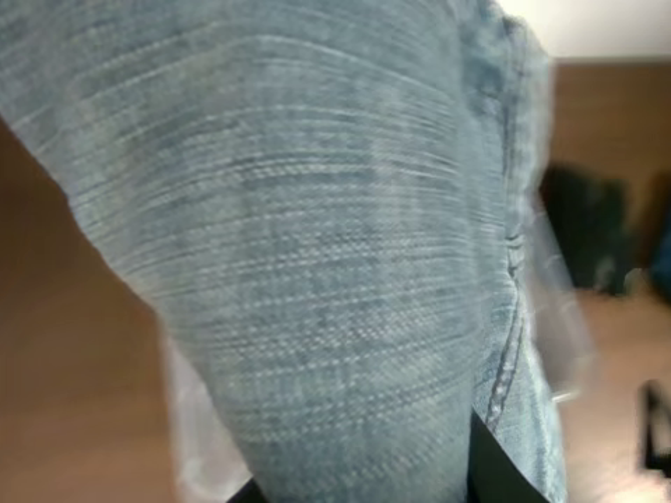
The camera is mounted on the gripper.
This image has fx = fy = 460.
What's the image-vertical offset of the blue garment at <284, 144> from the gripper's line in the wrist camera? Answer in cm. up 5.7cm
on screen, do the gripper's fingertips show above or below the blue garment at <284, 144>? below
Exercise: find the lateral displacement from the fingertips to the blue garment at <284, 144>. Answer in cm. left 1.5cm
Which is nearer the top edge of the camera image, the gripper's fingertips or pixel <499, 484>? the gripper's fingertips
